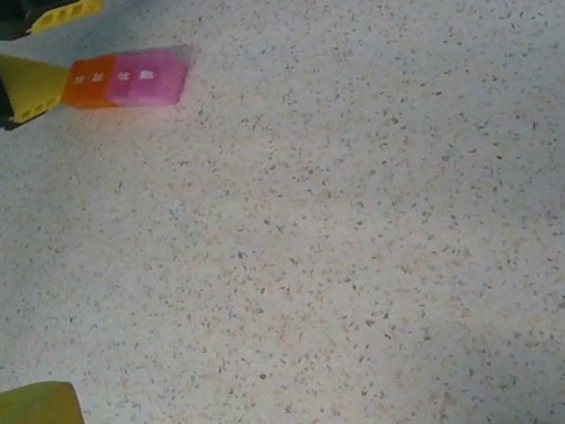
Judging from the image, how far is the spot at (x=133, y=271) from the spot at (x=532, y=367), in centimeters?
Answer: 26.7
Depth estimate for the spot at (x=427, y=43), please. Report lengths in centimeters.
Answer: 30.1
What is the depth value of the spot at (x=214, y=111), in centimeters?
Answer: 38.4
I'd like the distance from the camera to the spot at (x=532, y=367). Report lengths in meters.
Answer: 0.225
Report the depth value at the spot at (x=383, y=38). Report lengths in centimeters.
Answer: 31.9
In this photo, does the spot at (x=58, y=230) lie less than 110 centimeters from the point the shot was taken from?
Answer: Yep
